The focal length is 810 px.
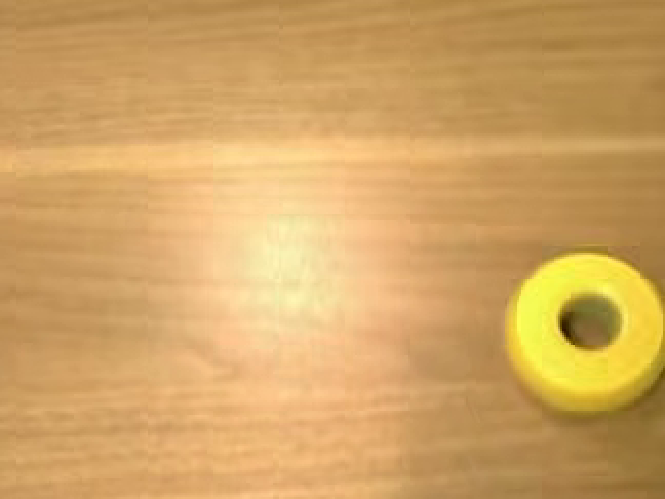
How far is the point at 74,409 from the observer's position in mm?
265

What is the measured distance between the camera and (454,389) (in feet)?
0.80

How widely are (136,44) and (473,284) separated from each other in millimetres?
162

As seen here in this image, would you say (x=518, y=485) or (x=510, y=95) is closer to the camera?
(x=518, y=485)

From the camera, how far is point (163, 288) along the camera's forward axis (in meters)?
0.28

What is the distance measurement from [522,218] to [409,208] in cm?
3.8

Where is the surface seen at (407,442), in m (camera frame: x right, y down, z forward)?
(0.023, 0.059, 0.241)

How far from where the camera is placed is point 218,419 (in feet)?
0.83

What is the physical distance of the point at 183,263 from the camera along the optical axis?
28.0 centimetres

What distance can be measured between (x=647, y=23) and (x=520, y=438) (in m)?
0.16

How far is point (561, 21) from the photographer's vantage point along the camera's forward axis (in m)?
0.29

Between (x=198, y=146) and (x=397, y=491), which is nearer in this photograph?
(x=397, y=491)

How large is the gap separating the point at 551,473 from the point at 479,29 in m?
0.16

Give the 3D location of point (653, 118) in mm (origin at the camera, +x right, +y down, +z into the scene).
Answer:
(111, -46, 272)

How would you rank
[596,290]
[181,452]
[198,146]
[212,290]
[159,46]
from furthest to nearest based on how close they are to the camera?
[159,46] → [198,146] → [212,290] → [181,452] → [596,290]

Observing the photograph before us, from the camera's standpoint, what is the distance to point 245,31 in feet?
1.04

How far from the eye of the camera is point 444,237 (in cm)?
26.7

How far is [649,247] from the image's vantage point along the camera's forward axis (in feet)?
0.83

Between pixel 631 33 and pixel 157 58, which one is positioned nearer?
pixel 631 33

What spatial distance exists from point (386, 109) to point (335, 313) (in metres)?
0.08

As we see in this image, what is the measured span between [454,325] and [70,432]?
5.00 inches

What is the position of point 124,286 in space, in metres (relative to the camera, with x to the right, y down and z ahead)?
(-0.070, 0.013, 0.280)

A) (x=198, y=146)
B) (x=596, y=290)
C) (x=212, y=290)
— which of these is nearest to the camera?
(x=596, y=290)
